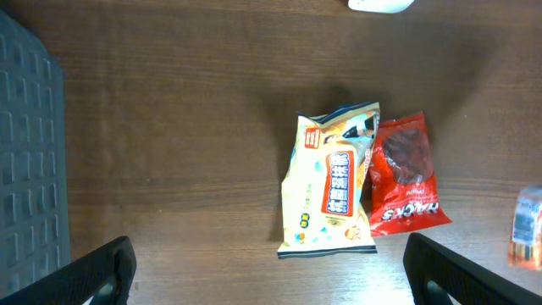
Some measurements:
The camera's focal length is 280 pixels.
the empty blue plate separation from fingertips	no empty blue plate in view
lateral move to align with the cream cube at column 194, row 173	cream cube not visible
